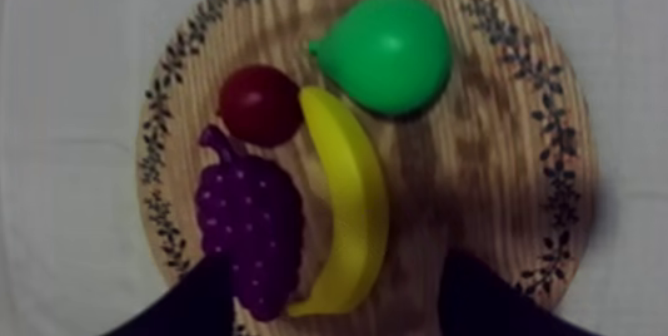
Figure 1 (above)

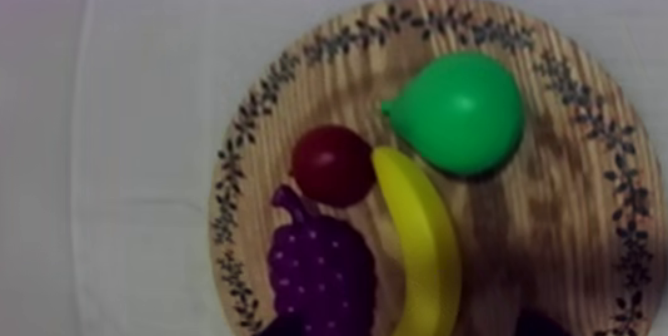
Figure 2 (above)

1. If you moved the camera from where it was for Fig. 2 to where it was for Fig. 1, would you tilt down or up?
Down
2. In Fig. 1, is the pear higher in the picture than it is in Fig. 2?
Yes
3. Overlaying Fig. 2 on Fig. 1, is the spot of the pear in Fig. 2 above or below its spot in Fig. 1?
Below
